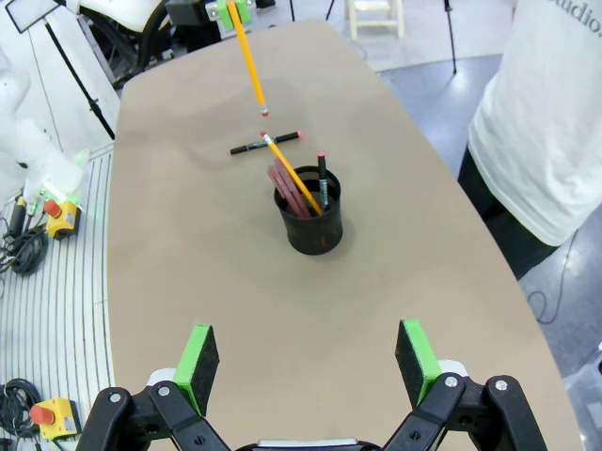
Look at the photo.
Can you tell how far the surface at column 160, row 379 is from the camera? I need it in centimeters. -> Roughly 10.5 centimeters from the viewpoint.
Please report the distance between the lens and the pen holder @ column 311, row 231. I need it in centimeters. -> That's 42.7 centimeters.
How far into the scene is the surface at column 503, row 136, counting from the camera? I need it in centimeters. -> Close to 53.6 centimeters.
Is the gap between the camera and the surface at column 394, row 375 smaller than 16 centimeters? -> No.
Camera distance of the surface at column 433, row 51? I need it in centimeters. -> Roughly 225.8 centimeters from the viewpoint.
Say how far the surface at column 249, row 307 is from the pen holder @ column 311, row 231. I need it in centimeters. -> It comes to 13.6 centimeters.
